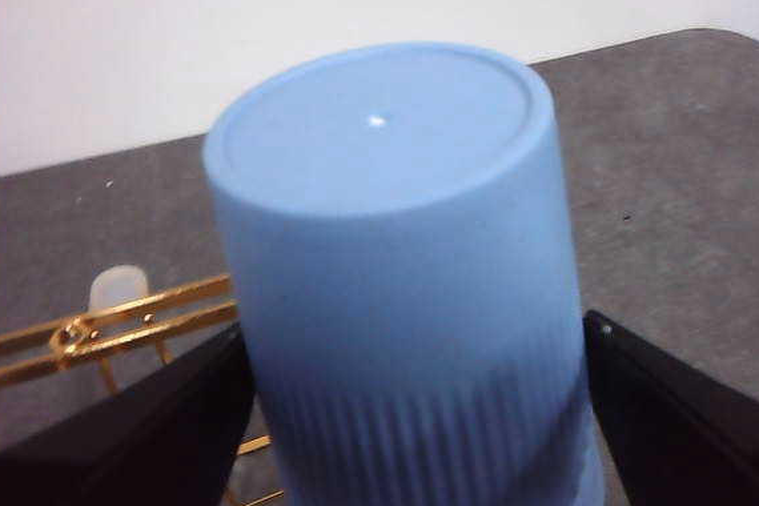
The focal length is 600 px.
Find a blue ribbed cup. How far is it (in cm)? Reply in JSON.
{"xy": [386, 177], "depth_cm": 8.5}
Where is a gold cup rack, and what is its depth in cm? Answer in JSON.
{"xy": [75, 340], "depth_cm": 18.0}
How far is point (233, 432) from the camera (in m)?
0.11
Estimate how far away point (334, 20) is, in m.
0.60
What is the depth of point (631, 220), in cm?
50.5
